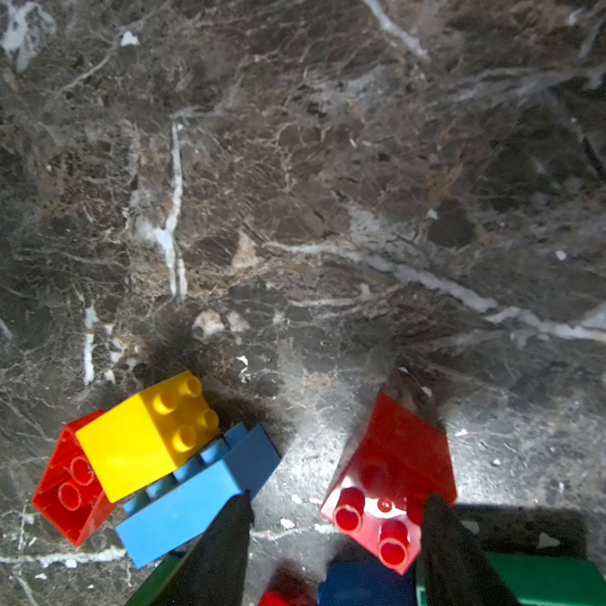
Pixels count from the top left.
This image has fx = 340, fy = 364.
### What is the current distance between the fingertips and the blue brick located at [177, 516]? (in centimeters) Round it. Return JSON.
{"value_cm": 8}

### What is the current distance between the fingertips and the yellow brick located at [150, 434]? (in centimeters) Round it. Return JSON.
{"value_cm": 8}

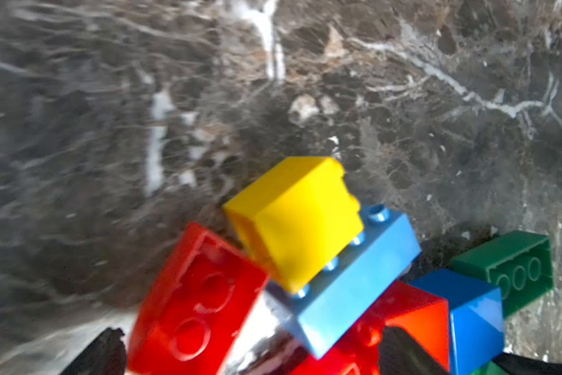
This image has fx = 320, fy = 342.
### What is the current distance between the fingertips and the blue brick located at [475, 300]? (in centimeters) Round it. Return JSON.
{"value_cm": 13}

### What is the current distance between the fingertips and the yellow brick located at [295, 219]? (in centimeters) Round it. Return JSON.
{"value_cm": 4}

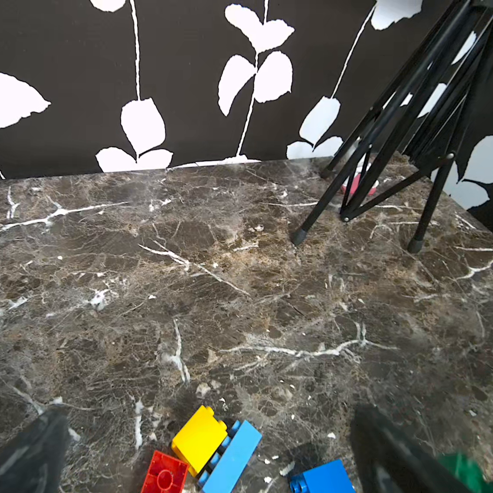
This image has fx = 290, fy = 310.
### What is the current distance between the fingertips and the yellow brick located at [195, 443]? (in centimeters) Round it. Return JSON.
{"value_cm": 19}

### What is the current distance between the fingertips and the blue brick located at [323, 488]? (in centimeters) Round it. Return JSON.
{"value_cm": 22}

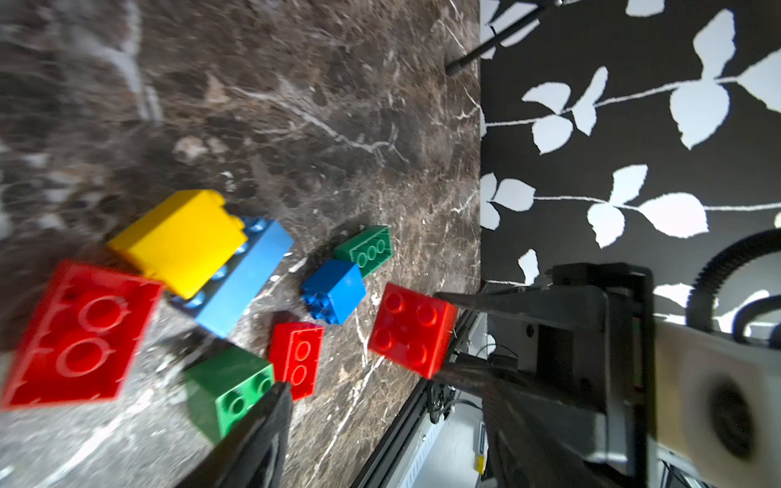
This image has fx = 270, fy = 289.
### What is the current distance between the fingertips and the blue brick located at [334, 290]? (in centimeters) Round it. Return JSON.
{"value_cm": 12}

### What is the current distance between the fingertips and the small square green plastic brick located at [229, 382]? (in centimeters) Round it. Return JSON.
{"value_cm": 10}

